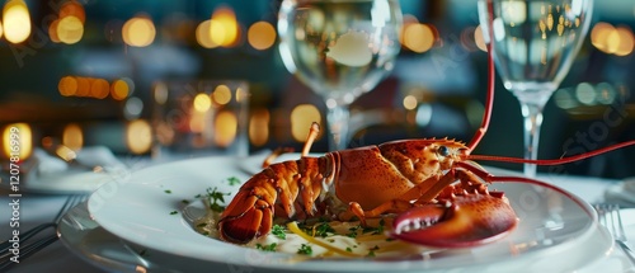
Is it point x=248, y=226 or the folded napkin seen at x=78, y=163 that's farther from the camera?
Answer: the folded napkin seen at x=78, y=163
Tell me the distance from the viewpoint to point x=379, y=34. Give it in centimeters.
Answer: 119.0 cm
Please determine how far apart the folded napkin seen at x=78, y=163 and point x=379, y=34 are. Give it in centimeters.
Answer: 36.0 cm
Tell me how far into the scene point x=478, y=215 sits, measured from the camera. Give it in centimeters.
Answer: 77.6 cm
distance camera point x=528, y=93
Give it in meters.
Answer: 1.049 m
